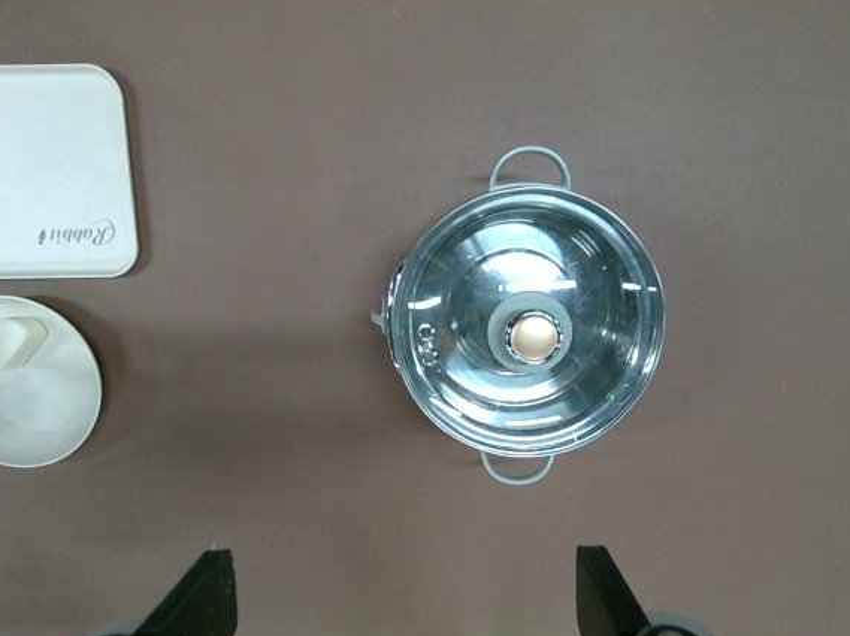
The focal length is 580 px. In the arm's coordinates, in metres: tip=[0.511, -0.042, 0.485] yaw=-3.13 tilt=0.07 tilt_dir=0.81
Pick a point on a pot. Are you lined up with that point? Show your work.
Pot: pixel (519, 318)
Where the gripper would land: (449, 337)
Error right in the picture ≈ 0.059 m
Error up in the picture ≈ 0.032 m
Picture right, in the arm's axes = (cos(yaw), sin(yaw)) = (cos(-3.13), sin(-3.13)) = (-1.000, -0.012)
Picture up, in the arm's axes = (-sin(yaw), cos(yaw)) = (0.012, -1.000)
Move = error right × picture right + error up × picture up = 0.059 × (-1.000, -0.012) + 0.032 × (0.012, -1.000) = (-0.059, -0.033) m
New position = tip + move = (0.511, -0.042) + (-0.059, -0.033) = (0.452, -0.075) m
Distance to move = √((-0.059)² + (-0.033)²) = 0.068 m
Lined up (within 0.02 m)? 0.068 ≥ 0.02, so no
